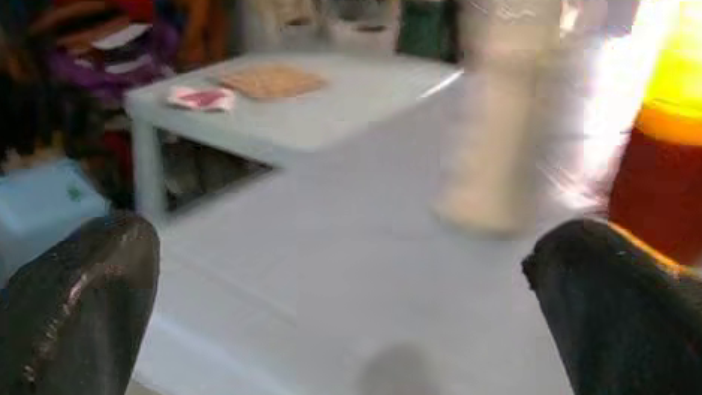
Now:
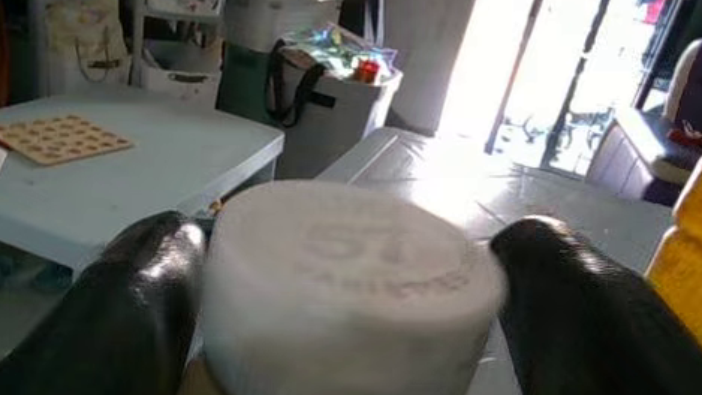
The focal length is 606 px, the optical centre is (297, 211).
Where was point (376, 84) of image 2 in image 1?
hidden
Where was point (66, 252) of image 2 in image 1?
[286, 161]
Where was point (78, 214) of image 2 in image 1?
[293, 134]
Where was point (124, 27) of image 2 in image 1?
out of view
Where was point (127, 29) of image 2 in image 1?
out of view
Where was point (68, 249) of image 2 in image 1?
[288, 159]
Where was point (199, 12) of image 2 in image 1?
out of view
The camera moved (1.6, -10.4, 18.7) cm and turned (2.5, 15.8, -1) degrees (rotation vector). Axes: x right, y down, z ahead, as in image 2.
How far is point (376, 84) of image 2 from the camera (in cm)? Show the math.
Same point in image 1: hidden, so can't triangulate
Depth by eye ≈ 161.2 cm
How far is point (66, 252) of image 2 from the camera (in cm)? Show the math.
Same point in image 1: (286, 161)
Lens distortion: small
Corrected for the turn = (286, 161) rotated by (-2.5, -15.8, 1) degrees = (115, 184)
Parallax in y = 184 - 252 = -68 px
Pixels from centre = 184 - 211 = -27 px
Depth = (focal length × move down - pixels from centre × move ahead) / parallax = (606 × (-10.4) - (-27) × 18.7) / (-68) = (-6302.4 - (-504.9)) / (-68) = -5797.5 / (-68) = 85.3 cm
